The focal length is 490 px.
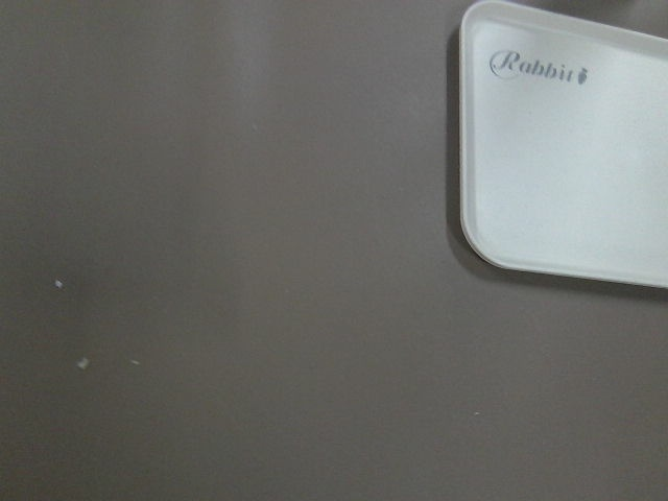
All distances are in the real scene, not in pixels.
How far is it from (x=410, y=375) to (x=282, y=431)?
0.087 metres

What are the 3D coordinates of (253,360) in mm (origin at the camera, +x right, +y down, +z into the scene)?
(-49, 65, 294)

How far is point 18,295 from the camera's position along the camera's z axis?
0.279 metres

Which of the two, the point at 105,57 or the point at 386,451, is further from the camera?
the point at 105,57

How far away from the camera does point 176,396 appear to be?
0.281 meters

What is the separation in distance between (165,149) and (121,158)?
28 mm

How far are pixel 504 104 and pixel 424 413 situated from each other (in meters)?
0.240

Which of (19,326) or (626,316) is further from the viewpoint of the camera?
(626,316)

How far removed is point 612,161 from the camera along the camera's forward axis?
15.04 inches

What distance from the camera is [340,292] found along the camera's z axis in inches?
12.39

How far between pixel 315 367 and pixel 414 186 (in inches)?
5.69

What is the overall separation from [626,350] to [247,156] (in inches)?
11.67

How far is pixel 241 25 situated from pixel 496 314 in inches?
10.80

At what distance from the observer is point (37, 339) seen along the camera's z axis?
0.901 ft

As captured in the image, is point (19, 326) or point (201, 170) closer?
point (19, 326)

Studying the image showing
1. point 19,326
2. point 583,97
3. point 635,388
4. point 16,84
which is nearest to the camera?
point 19,326

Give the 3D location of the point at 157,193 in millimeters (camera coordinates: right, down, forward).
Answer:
(-113, -38, 309)

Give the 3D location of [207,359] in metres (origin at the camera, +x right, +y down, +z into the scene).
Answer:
(-0.076, 0.063, 0.289)

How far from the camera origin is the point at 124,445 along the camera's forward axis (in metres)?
0.269

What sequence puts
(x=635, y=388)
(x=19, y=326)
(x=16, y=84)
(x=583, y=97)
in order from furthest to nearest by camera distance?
(x=583, y=97), (x=635, y=388), (x=16, y=84), (x=19, y=326)

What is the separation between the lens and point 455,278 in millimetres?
332

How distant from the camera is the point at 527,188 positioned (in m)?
0.361

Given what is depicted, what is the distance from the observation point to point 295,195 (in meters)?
0.327
